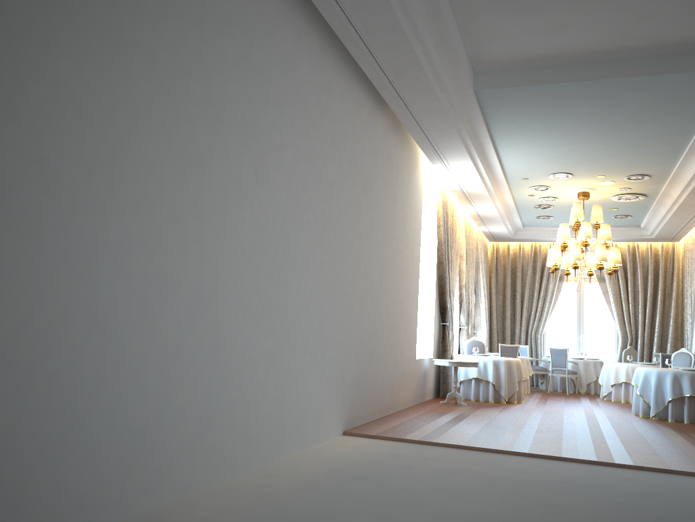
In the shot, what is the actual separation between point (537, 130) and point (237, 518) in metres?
7.36

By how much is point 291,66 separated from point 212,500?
3723 mm

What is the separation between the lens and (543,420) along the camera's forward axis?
357 inches

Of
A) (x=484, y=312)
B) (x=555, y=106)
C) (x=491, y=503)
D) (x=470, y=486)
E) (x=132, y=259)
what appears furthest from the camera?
(x=484, y=312)

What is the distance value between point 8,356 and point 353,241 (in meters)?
4.75

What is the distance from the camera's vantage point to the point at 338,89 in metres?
6.66

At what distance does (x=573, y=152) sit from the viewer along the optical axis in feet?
32.8

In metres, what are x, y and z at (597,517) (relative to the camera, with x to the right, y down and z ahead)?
(1.71, 1.75, 4.12)

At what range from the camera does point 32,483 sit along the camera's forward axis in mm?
2898

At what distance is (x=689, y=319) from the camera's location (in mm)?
14832

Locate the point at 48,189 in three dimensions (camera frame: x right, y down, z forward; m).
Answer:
(-1.47, -0.35, 2.97)

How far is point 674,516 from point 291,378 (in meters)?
3.22

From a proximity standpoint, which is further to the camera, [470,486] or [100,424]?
[470,486]

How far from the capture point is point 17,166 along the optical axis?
2802mm

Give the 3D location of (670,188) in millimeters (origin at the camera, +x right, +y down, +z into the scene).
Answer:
(6259, -1399, 11648)

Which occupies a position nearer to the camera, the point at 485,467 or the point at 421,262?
the point at 485,467

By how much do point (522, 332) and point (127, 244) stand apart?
1499 cm

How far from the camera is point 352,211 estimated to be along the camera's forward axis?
7139mm

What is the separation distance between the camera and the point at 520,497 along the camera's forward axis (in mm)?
4530

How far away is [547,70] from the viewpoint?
748cm

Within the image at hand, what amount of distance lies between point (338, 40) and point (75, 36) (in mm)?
3964

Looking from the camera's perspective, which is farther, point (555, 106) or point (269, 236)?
point (555, 106)

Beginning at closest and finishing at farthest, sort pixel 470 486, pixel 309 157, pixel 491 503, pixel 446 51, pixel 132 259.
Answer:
1. pixel 132 259
2. pixel 491 503
3. pixel 470 486
4. pixel 309 157
5. pixel 446 51
